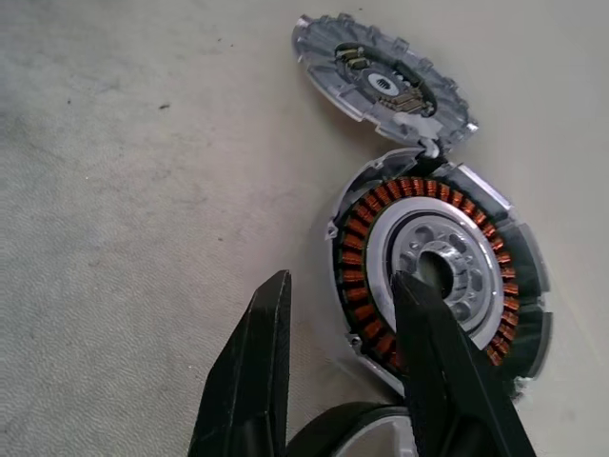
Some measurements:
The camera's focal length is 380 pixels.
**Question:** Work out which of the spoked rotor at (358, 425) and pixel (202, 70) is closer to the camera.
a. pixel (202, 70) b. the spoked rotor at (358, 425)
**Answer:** b

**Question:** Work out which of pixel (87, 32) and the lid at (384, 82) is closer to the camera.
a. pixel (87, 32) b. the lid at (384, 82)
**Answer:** a

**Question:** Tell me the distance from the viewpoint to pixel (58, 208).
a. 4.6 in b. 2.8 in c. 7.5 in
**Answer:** a

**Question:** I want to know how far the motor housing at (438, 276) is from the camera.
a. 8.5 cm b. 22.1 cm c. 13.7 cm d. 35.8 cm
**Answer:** c

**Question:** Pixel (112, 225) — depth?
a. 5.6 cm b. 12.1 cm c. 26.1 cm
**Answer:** b

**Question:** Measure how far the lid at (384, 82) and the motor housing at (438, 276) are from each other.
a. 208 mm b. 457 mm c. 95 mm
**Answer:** c

